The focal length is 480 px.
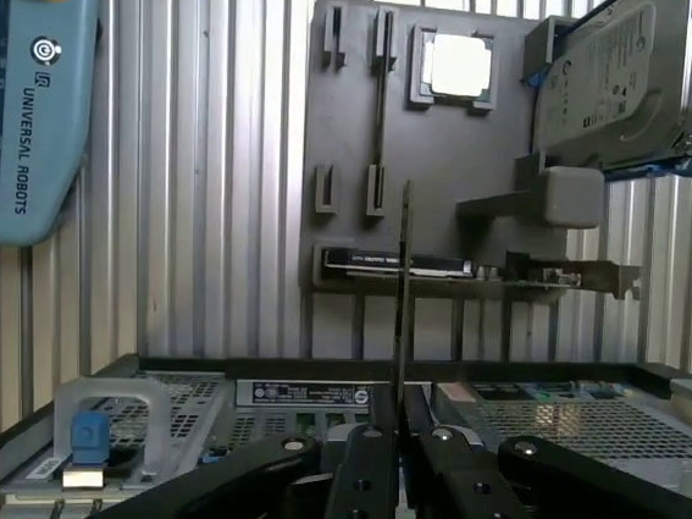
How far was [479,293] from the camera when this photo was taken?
1.225ft

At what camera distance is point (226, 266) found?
0.35m

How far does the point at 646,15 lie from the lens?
0.25 metres

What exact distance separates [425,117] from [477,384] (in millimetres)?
202

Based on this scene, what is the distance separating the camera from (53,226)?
12.51 inches

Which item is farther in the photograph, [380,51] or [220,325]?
[220,325]

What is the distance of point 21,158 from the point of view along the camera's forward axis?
0.996 feet

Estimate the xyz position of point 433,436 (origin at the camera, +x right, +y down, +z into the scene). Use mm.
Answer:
(21, 41, 111)

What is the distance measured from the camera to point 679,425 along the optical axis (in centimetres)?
28.1

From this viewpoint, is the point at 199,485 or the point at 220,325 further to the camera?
the point at 220,325

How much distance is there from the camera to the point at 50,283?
0.34 m

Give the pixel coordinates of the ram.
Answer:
[403, 294]

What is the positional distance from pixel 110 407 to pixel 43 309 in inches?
4.49

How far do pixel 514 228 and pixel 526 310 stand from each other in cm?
6.7

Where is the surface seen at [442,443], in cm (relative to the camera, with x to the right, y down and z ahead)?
(2.1, 4.1, 10.5)

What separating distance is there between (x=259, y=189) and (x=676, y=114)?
0.26 meters

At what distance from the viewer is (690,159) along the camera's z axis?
0.22 metres

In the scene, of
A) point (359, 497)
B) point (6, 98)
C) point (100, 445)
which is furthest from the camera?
point (6, 98)
